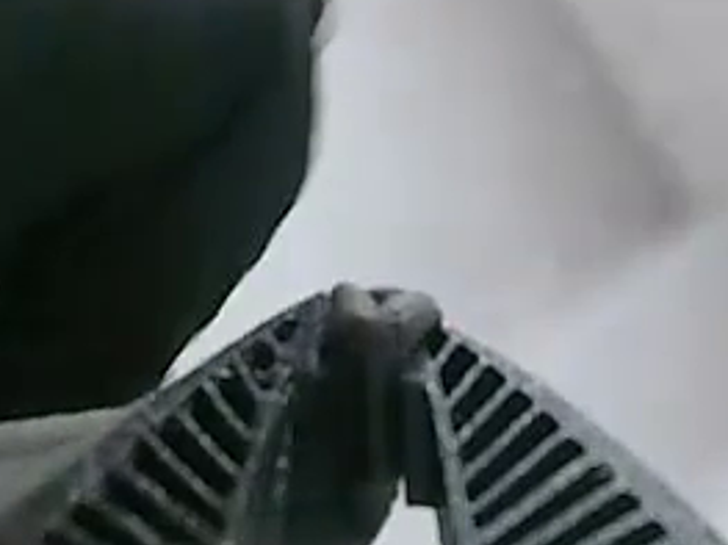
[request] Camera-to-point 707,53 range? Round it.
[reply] 96 cm
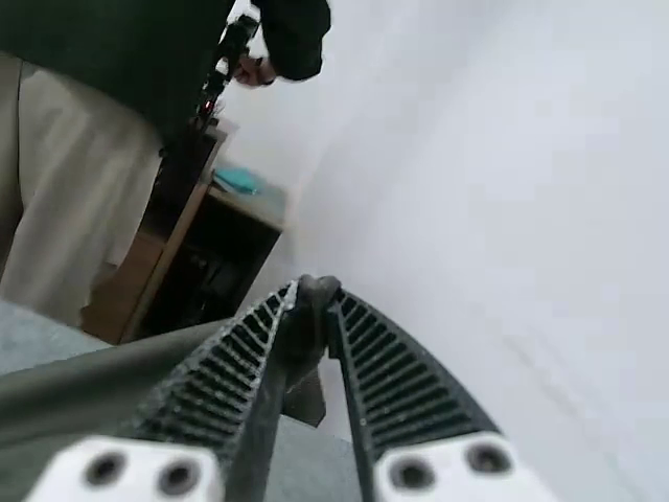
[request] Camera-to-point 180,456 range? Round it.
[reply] 8 cm
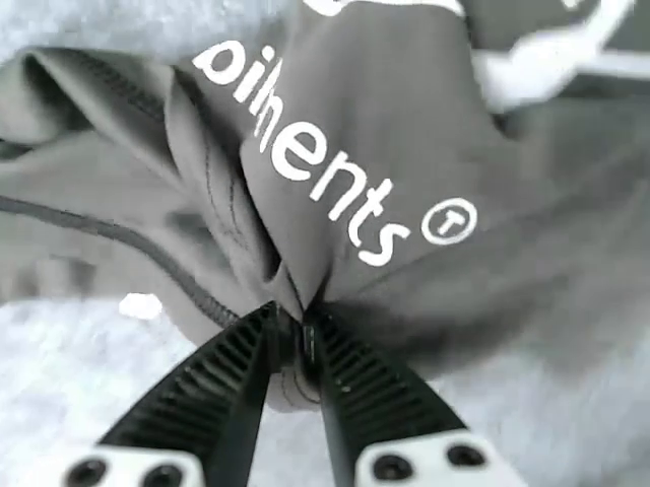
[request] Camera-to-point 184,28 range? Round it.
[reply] 14 cm
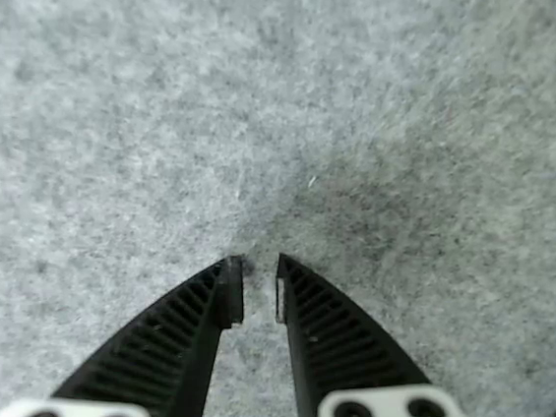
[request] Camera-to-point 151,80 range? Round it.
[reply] 11 cm
